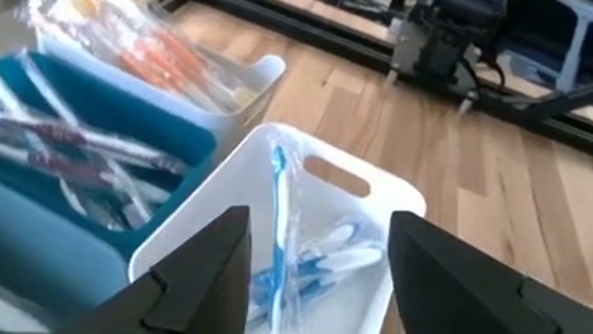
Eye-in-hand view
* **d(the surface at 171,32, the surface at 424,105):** 361 millimetres.
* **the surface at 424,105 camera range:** 685 millimetres.
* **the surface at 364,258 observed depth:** 380 millimetres.
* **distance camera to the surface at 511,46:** 1979 millimetres.
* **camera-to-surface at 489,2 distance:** 629 millimetres.
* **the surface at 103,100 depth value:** 403 millimetres.
